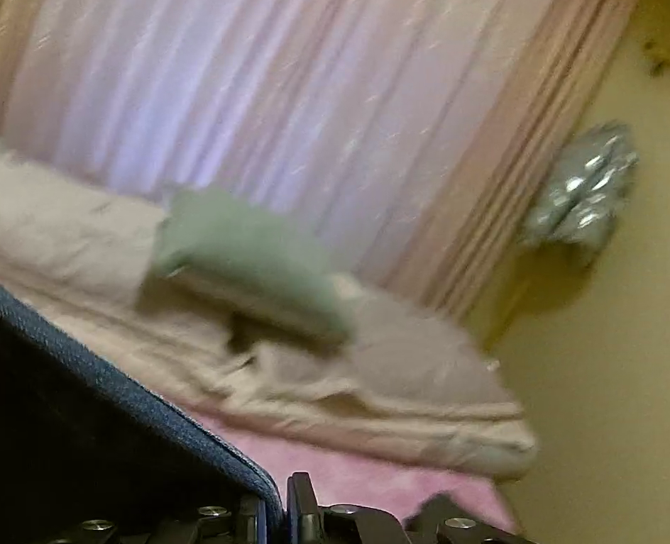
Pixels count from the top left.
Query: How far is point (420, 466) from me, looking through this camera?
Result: 1157 mm
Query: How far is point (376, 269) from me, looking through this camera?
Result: 2165 mm
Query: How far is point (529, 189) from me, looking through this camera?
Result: 2076 mm
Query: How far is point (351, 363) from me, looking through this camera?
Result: 1070 mm
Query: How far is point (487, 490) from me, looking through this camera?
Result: 1241 mm
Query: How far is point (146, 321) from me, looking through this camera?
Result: 902 mm
